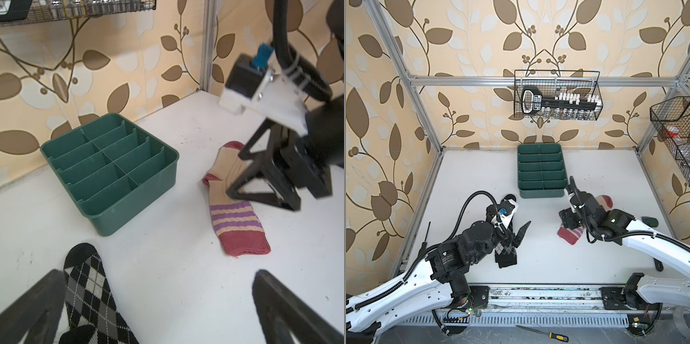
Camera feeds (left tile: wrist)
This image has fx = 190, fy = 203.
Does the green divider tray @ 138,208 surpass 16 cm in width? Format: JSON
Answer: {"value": true}
